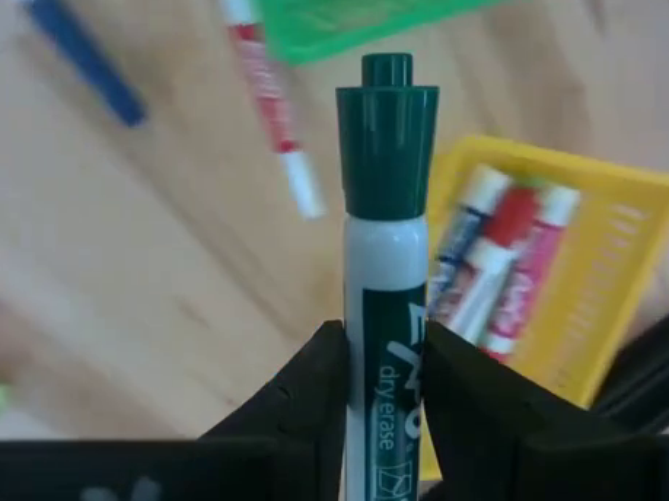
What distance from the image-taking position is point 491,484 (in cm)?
6.6

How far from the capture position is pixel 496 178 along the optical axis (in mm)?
200

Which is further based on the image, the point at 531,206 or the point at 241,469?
the point at 531,206

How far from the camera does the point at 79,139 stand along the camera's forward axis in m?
0.173

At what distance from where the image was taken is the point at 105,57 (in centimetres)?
16.6

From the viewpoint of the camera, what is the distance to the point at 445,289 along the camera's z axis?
216 millimetres

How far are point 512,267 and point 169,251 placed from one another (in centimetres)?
15.6

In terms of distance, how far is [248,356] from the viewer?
0.230 m

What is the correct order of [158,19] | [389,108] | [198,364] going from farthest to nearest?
[198,364] → [158,19] → [389,108]

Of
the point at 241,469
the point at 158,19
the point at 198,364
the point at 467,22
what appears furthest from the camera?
the point at 198,364

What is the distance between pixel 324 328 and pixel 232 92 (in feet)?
0.382

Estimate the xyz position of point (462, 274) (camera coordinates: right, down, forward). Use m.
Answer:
(0.058, 0.011, 0.214)

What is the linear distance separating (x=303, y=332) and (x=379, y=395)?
0.476ft

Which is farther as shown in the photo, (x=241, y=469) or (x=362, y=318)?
(x=362, y=318)

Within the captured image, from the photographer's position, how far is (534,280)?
0.235m

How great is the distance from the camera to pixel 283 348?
0.768 ft

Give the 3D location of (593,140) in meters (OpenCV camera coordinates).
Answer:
(0.130, -0.055, 0.236)

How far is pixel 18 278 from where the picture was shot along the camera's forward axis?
0.186 m

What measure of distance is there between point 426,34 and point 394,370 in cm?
15.4

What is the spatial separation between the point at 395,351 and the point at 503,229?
5.44 inches

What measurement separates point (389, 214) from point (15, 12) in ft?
0.498

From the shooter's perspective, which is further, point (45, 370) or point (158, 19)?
point (45, 370)

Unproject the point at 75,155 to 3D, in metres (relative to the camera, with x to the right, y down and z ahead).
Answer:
(-0.096, -0.035, 0.175)
